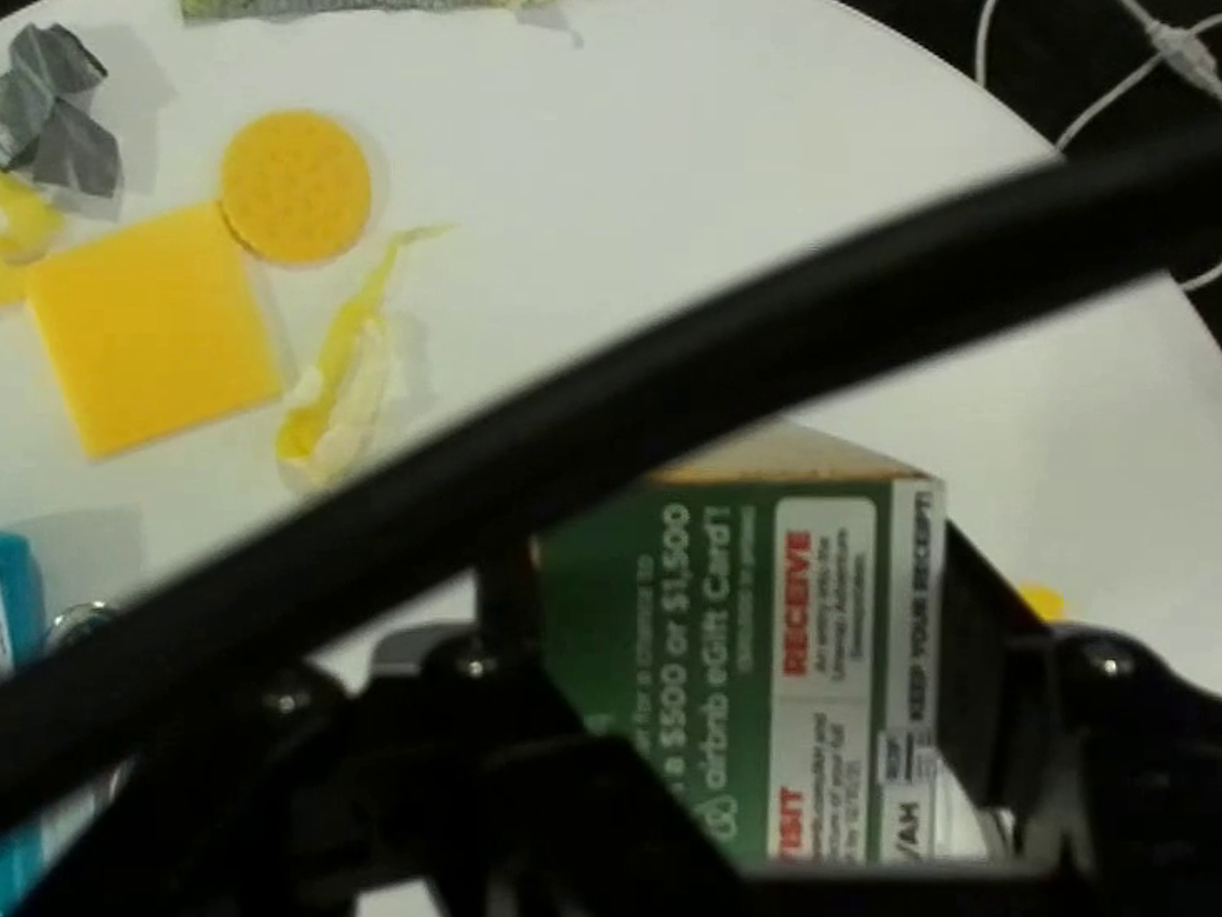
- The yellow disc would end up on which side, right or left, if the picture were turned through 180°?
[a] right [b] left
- a
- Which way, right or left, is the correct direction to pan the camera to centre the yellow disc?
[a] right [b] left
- b
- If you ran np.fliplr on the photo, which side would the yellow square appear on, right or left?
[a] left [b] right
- b
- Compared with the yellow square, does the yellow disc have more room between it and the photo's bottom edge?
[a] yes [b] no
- a
